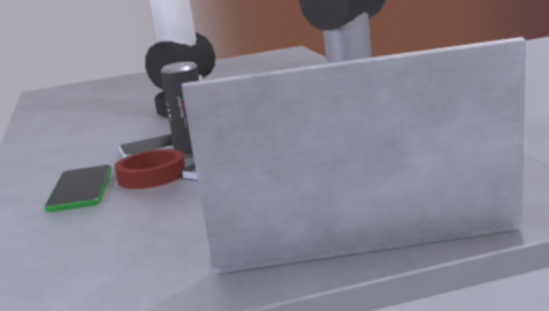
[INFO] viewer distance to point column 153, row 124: 131.6 centimeters
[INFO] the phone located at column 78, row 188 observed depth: 100.7 centimeters
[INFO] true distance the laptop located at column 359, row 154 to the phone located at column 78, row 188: 46.8 centimeters
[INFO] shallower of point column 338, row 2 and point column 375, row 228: point column 375, row 228
